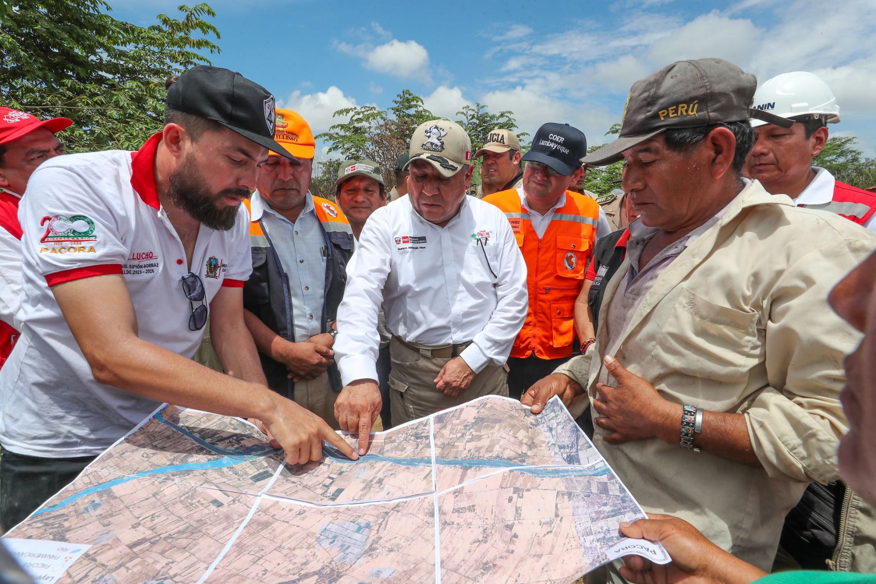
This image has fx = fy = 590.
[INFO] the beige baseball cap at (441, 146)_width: 0.19 meters
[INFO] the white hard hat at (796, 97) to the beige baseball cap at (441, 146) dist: 1.17 meters
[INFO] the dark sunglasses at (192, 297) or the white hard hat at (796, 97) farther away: The white hard hat
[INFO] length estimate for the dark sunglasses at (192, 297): 0.12 meters
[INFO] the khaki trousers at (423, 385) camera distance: 1.79 meters
